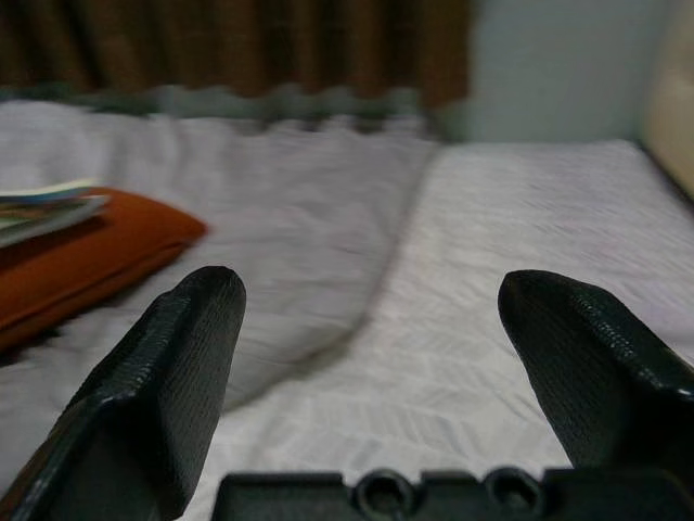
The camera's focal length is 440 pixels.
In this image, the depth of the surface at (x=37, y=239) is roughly 462 millimeters.
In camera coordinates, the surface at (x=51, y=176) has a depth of 839 millimeters.
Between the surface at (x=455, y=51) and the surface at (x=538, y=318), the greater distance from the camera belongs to the surface at (x=455, y=51).
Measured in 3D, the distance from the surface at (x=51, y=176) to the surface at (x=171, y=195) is 263 millimeters.
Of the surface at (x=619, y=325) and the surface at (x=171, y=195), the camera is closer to the surface at (x=619, y=325).
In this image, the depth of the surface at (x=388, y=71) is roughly 918 millimeters.
